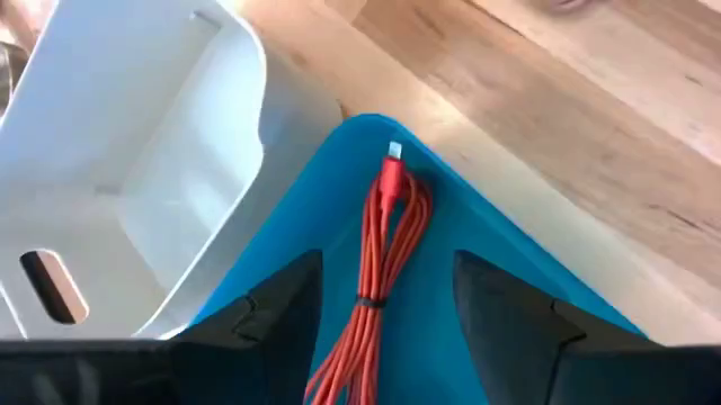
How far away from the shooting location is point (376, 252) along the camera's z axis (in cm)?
17.6

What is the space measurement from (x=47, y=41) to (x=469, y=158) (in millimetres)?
233

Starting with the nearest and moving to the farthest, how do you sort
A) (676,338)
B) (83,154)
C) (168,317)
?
(676,338)
(168,317)
(83,154)

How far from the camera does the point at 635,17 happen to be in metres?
0.156

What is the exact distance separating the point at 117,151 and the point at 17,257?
89 millimetres

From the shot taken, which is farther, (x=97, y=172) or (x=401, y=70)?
(x=97, y=172)

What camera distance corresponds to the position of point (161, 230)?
0.903 feet

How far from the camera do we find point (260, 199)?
0.170 m

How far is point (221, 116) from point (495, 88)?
0.184m

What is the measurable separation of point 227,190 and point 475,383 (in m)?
0.195

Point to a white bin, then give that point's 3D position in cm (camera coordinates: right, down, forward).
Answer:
(135, 180), at (-17.9, -2.0, 28.4)

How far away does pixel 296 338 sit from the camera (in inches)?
2.71

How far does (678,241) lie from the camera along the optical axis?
0.150 m

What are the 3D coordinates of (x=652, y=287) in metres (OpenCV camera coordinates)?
(0.123, 0.035, 0.153)

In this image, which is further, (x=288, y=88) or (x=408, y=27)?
(x=408, y=27)

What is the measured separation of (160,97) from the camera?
255mm

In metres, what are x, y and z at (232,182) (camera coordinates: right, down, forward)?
(-0.090, -0.016, 0.252)

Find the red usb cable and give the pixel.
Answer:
(383,242)

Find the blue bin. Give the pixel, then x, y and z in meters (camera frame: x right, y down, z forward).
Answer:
[509, 243], at (0.071, 0.018, 0.175)

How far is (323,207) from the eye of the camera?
180 millimetres
